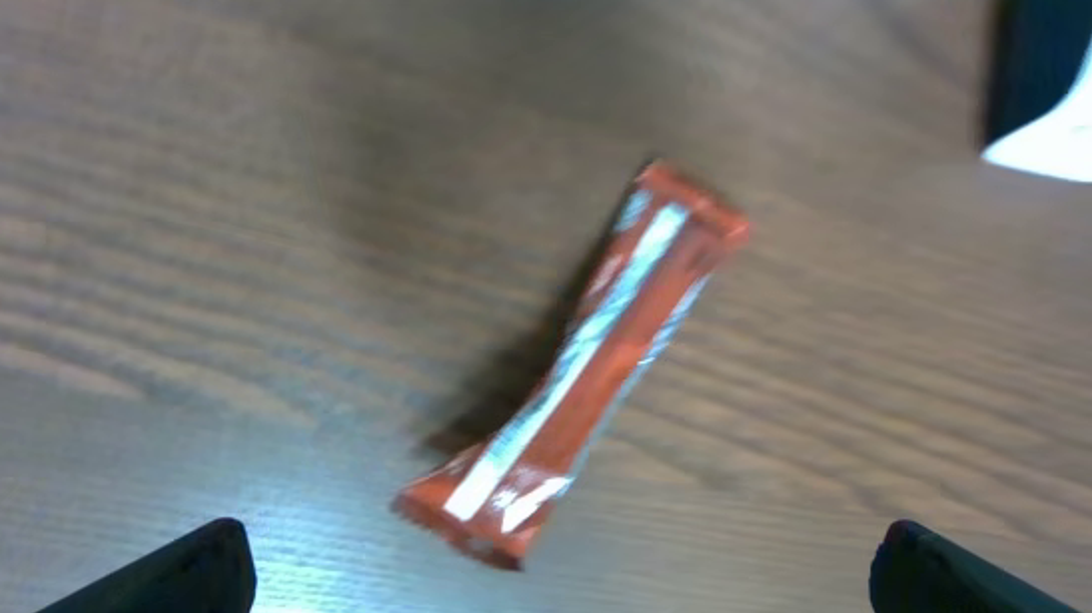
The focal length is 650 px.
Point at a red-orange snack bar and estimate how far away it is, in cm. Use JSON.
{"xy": [484, 498], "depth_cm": 22.7}
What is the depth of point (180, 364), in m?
0.235
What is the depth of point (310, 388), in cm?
24.6
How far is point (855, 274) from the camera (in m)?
0.304
